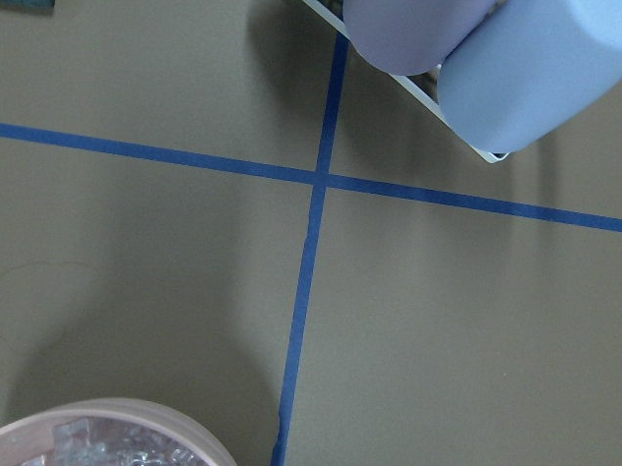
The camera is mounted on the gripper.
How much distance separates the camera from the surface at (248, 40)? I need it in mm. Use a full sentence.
The range from the camera to the surface at (248, 40) is 342 millimetres.
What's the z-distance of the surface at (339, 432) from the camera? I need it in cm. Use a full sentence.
The camera sees the surface at (339, 432) at a depth of 34.9 centimetres.
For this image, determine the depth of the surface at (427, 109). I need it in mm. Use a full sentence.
The surface at (427, 109) appears at a camera distance of 349 millimetres.
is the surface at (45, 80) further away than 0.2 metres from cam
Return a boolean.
true
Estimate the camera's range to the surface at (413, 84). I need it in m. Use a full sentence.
The camera sees the surface at (413, 84) at a depth of 0.337 metres.
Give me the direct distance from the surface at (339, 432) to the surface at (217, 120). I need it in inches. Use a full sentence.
The actual distance between the surface at (339, 432) and the surface at (217, 120) is close to 10.0 inches.
